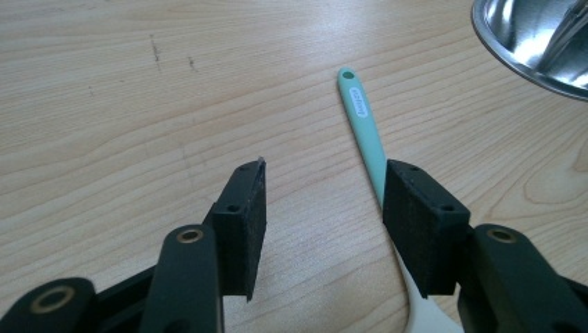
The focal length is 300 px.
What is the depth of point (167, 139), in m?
0.17
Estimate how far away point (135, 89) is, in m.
0.19
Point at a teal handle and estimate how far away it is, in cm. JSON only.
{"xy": [351, 92], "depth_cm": 18.9}
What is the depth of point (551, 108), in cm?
20.3
